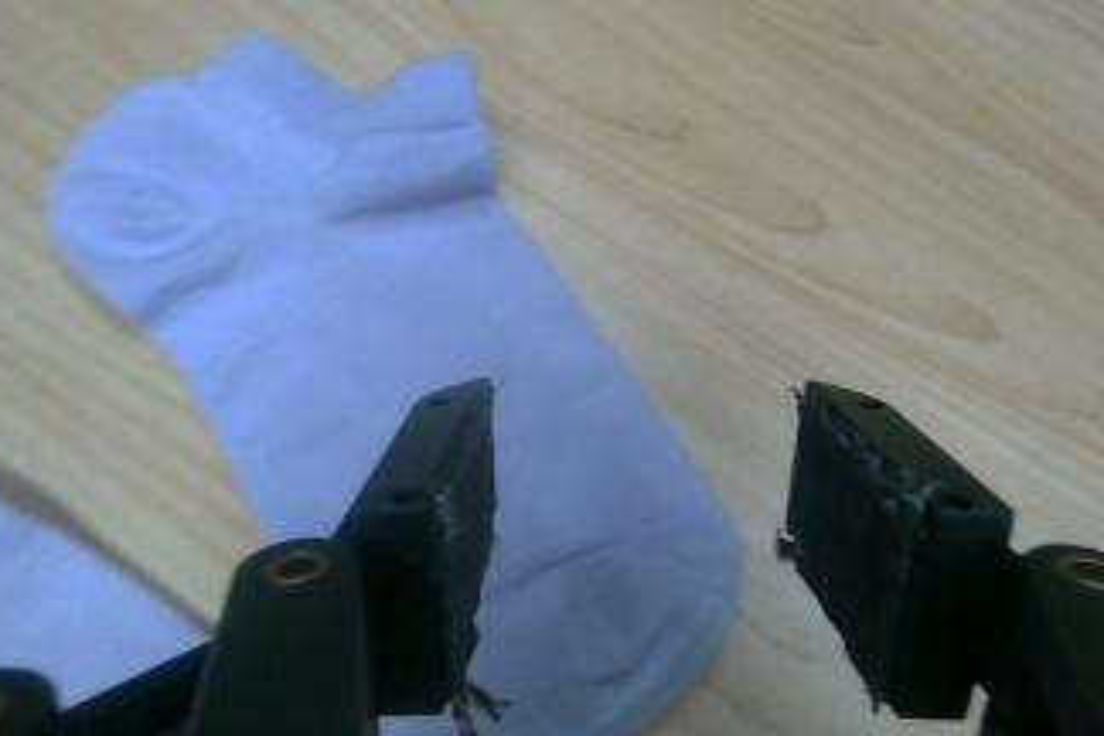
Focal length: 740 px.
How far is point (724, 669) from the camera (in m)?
0.151
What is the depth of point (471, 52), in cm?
19.3
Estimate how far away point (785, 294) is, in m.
0.180
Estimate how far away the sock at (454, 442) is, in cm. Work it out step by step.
Real span ≈ 18.6 cm
Edge pixels: (206, 66), (643, 728)
Apparent span = √((643 - 206)² + (728 - 66)²) = 793 px
Depth = focal length × real span / apparent span = 740 × 18.6 / 793 = 17.4 cm
